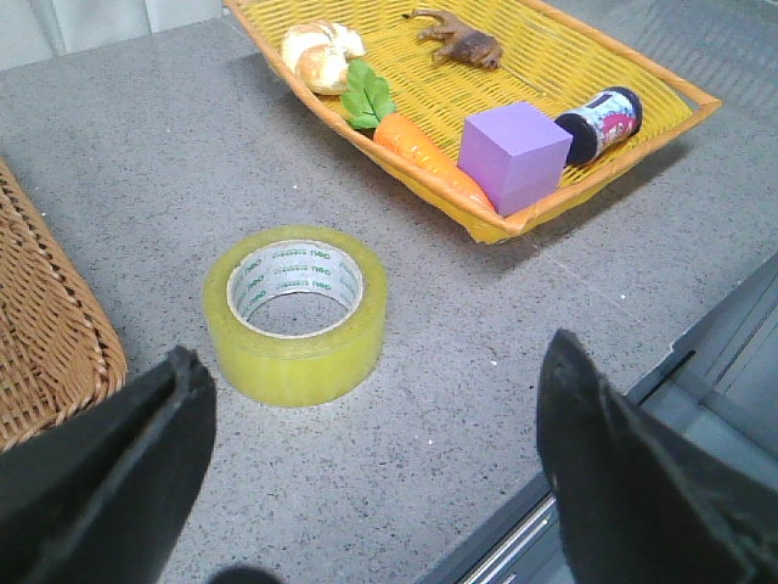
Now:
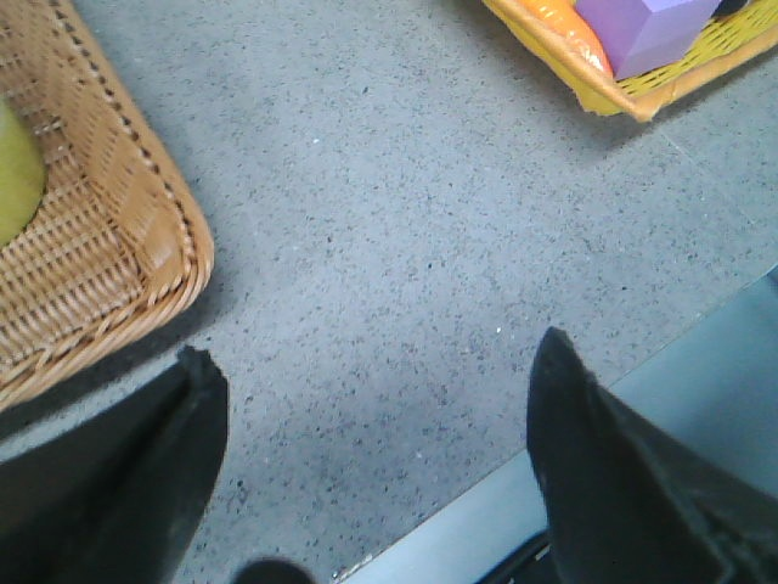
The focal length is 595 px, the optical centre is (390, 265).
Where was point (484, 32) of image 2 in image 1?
[387, 191]
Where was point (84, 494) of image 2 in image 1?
on the gripper
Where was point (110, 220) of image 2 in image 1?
[33, 367]
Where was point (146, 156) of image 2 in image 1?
[70, 294]
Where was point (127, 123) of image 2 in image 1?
[56, 269]
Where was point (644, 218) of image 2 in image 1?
[542, 325]
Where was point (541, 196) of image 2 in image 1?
[447, 314]
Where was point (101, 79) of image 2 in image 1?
[37, 236]
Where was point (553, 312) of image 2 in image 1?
[467, 414]
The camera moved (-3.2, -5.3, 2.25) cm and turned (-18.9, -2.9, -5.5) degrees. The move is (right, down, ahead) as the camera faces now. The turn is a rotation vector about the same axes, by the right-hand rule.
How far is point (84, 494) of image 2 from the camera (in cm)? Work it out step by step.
Match in image 1: it moves with the camera, so can't triangulate
Estimated depth ≈ 6.9 cm
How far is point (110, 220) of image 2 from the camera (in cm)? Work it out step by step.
Match in image 1: (33, 367)
Lens distortion: small
Without the rotation = (33, 367) rotated by (18.9, 2.9, 5.5) degrees = (72, 136)
Parallax in y = 136 - 220 = -84 px
Pixels from centre = 136 - 265 = -129 px
Depth = (focal length * move down - pixels from centre * move ahead) / parallax = (595 * (-5.3) - (-129) * 2.25) / (-84) = (-3153.5 - (-290.25)) / (-84) = -2863.25 / (-84) = 34.1 cm
